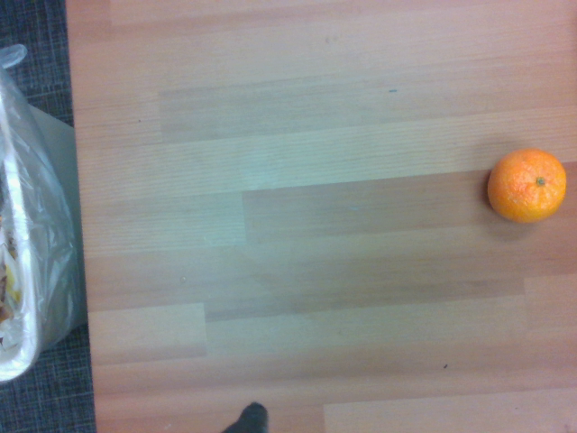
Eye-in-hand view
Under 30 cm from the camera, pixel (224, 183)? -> No
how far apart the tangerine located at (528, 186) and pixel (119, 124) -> The direct distance between the tangerine located at (528, 186) and pixel (119, 124) works out to 31.9 cm.
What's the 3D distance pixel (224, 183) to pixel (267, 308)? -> The segment joining pixel (224, 183) and pixel (267, 308) has a length of 10.7 cm.
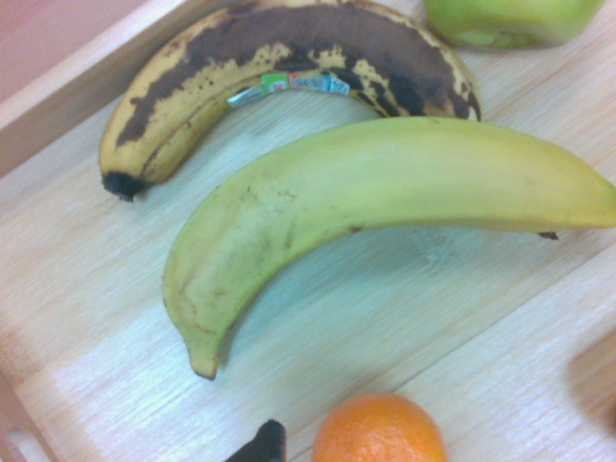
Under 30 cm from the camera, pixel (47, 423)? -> Yes
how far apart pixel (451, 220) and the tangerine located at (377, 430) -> The direct distance between pixel (451, 220) and the tangerine located at (377, 430) works out to 7.4 cm.
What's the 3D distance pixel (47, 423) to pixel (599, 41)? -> The segment joining pixel (47, 423) and pixel (599, 41) has a length of 28.1 cm.
